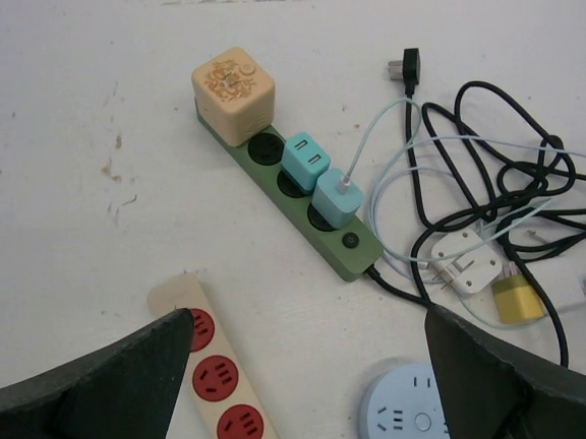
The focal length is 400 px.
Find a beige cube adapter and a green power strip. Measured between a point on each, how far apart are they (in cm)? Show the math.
Beige cube adapter: pixel (234, 93), depth ≈ 33.8 cm
Green power strip: pixel (358, 254), depth ≈ 37.9 cm
Offset across the image ≈ 17.6 cm
Depth offset = 37.9 - 33.8 = 4.1 cm
Total distance = √(offset across the image² + depth offset²) = √(17.6² + 4.1²) = 18.1 cm
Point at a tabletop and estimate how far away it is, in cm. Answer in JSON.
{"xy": [81, 122], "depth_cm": 39.9}
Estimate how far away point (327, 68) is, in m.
0.474
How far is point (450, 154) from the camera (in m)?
0.468
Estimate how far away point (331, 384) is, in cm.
36.6
